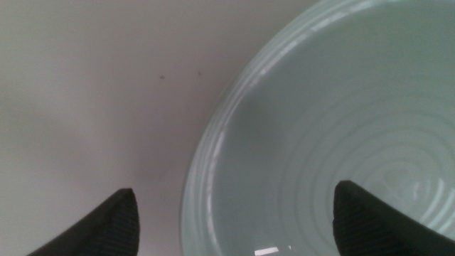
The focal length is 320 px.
How far must I push the gripper forward so the fingertips line up with the mint green bowl seen at column 334, row 114?
[1] 16 millimeters
[2] 28 millimeters
[3] 49 millimeters
2
What lateral and vertical jog brings the TCP onto the line toward the mint green bowl seen at column 334, row 114?
[1] right by 40 millimeters / up by 26 millimeters
[2] left by 40 millimeters / up by 26 millimeters
[3] left by 40 millimeters / down by 26 millimeters
[4] right by 40 millimeters / down by 26 millimeters
1
